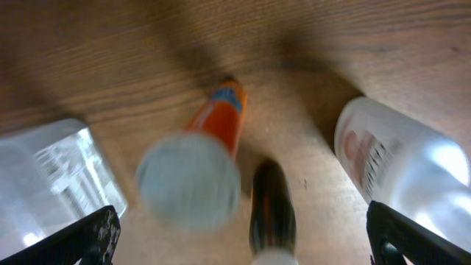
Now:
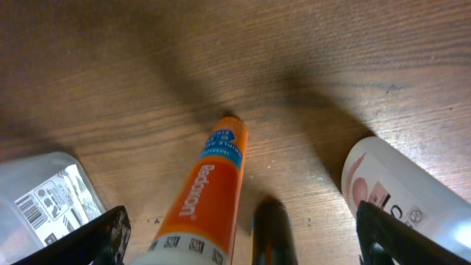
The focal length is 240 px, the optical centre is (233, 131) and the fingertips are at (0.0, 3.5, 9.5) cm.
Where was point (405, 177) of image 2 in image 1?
[388, 121]
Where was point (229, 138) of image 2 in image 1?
[230, 93]
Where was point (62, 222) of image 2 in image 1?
[75, 179]
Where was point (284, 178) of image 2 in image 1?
[281, 140]
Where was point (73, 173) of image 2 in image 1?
[85, 137]
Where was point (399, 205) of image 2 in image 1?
[383, 143]
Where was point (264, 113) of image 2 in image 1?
[262, 78]
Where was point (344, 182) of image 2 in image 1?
[336, 141]
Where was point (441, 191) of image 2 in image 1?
[417, 126]
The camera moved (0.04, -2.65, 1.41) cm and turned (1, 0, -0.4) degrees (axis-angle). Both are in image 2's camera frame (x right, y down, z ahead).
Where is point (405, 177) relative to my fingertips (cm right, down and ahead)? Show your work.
In image 1: (388, 121)
Lens distortion: small
With the camera's turn undone = (388, 121) rotated by (-1, 0, 0.4) degrees = (388, 126)
Disparity in y = 126 - 177 = -51 px
Pixels from centre = 126 - 131 = -5 px
Depth = (focal length · move down - pixels from centre · move ahead) / disparity = (240 · (-2.65) - (-5) · 1.41) / (-51) = (-636 - (-7.05)) / (-51) = -628.95 / (-51) = 12.3 cm
Right of the camera = (x - centre x) · depth / focal length = (405 - 233) · 12.3 / 240 = 8.8 cm
Down from the camera = (y - centre y) · depth / focal length = (177 - 131) · 12.3 / 240 = 2.4 cm
From the fingertips = (right, down, depth) - fingertips = (8.8, 2.4, 12.3) - (0.0, 3.5, 9.5) = (8.8, -1.1, 2.8) cm
Between the fingers? no
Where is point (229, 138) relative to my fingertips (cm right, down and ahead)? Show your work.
In image 1: (230, 93)
Lens distortion: small
With the camera's turn undone = (230, 93) rotated by (-1, 0, 0.4) degrees = (230, 97)
Disparity in y = 97 - 138 = -41 px
Pixels from centre = 97 - 131 = -34 px
Depth = (focal length · move down - pixels from centre · move ahead) / disparity = (240 · (-2.65) - (-34) · 1.41) / (-41) = (-636 - (-47.94)) / (-41) = -588.06 / (-41) = 14.3 cm
Right of the camera = (x - centre x) · depth / focal length = (229 - 233) · 14.3 / 240 = -0.2 cm
Down from the camera = (y - centre y) · depth / focal length = (138 - 131) · 14.3 / 240 = 0.4 cm
From the fingertips = (right, down, depth) - fingertips = (-0.2, 0.4, 14.3) - (0.0, 3.5, 9.5) = (-0.2, -3.1, 4.8) cm
Between the fingers? no
